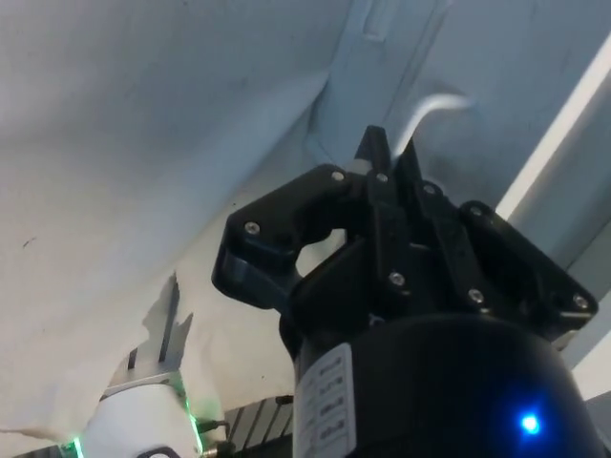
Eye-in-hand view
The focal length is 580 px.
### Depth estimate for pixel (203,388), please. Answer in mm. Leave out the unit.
782

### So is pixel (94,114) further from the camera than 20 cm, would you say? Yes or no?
Yes

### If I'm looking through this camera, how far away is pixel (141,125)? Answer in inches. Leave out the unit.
19.9

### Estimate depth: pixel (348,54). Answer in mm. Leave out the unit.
530

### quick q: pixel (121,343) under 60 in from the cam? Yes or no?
Yes

